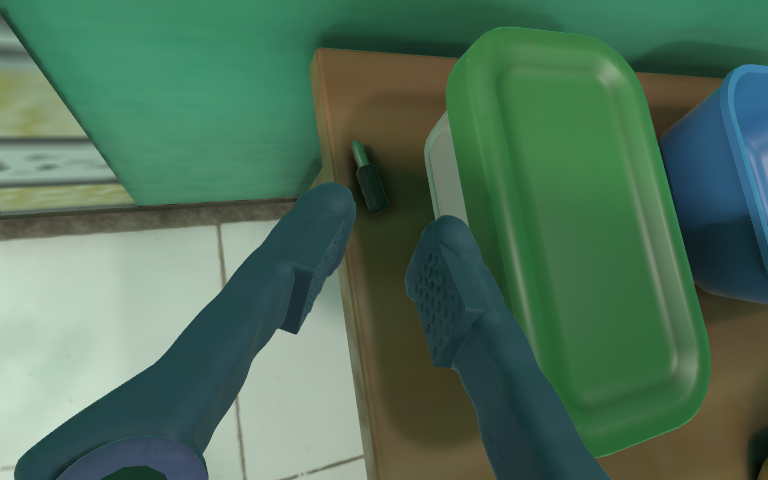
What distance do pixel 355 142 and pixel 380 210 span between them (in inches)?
1.40

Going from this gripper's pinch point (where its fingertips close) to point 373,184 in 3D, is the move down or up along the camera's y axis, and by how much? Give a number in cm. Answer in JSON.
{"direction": "up", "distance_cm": 2.6}

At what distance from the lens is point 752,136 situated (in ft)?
1.055

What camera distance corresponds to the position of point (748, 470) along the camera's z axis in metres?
0.267

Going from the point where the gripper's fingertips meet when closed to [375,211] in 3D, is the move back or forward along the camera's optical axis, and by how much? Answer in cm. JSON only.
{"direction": "forward", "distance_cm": 6.7}

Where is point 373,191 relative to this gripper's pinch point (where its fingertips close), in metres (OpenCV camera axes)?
(-0.004, -0.023, 0.066)

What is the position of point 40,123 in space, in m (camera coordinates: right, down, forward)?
(-0.214, -0.072, 0.263)

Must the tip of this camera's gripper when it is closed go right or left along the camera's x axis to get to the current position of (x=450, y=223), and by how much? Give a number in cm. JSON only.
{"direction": "right", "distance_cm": 2.0}

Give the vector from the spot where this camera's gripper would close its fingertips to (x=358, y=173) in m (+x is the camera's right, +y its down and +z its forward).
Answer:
(-0.012, -0.032, 0.068)

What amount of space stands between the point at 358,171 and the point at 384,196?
0.017 m

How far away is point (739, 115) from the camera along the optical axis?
0.298 metres

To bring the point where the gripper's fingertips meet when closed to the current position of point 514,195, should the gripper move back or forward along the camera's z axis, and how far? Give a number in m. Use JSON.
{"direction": "forward", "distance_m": 0.021}

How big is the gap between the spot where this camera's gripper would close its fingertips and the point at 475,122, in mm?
60

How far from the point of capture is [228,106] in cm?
28.3

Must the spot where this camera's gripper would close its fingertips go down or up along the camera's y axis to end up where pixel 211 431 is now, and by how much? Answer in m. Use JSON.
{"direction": "down", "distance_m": 0.033}

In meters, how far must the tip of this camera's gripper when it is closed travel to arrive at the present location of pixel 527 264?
0.056

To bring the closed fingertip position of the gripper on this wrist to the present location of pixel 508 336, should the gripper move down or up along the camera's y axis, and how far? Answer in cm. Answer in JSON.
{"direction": "down", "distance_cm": 2.3}

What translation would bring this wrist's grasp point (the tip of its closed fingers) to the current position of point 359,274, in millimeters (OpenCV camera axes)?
(-11, 17, 65)

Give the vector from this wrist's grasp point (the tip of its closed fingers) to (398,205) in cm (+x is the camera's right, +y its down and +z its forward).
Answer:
(0.8, -1.7, 7.9)
